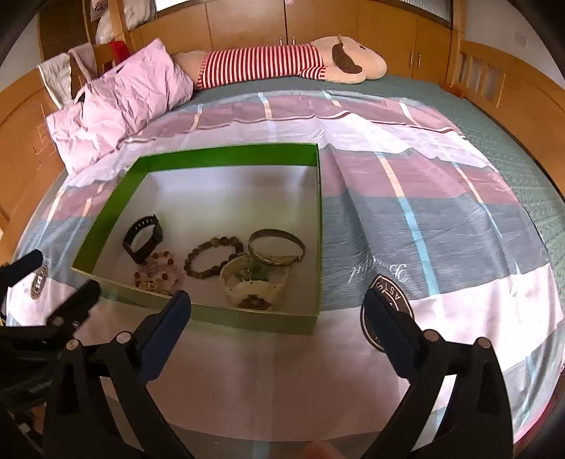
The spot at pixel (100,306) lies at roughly 0.20 metres from the camera.
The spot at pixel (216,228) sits 0.27 metres from the camera.
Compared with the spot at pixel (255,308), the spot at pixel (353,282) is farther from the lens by 0.04 metres.
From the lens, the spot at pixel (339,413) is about 0.13 metres away.
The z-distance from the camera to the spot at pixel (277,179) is 0.29 metres.
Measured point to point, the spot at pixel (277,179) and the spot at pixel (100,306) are 0.30 metres apart.
